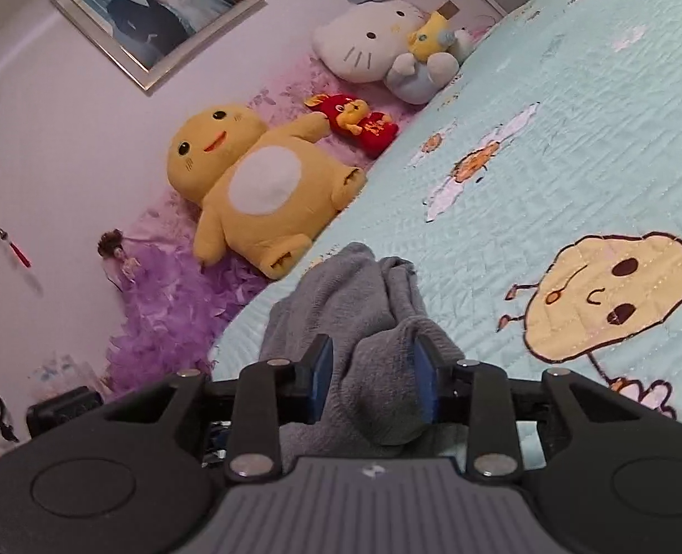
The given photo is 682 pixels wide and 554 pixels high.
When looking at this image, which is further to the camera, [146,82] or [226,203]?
[146,82]

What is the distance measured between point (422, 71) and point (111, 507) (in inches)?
61.49

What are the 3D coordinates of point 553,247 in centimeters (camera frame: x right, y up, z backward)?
(12.6, 1.6, -22.4)

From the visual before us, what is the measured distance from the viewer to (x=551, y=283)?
20.4 cm

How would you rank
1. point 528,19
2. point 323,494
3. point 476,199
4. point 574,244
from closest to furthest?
point 323,494, point 574,244, point 476,199, point 528,19

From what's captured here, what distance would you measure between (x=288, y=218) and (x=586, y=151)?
93.3cm

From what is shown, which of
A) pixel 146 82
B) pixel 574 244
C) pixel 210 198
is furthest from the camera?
pixel 146 82

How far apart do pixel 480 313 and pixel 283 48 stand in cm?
178.0

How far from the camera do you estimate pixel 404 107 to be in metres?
1.537

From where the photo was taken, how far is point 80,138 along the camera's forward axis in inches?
54.02

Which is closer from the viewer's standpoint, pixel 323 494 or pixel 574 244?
pixel 323 494

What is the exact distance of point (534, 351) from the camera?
0.182 meters

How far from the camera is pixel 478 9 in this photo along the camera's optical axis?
2055mm

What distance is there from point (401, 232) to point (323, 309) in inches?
10.78

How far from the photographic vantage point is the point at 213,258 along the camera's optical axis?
1.174 meters

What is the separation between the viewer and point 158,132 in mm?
1476

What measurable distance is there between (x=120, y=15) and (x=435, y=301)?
1.959 metres

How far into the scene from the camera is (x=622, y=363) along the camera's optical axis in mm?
131

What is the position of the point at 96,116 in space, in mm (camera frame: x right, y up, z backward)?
(-1014, 626, -1397)

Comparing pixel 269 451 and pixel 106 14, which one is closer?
pixel 269 451

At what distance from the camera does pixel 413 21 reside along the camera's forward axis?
1.367 meters

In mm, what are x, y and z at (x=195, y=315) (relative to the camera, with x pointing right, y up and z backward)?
(-426, -117, -1163)

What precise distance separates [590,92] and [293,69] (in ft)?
4.670
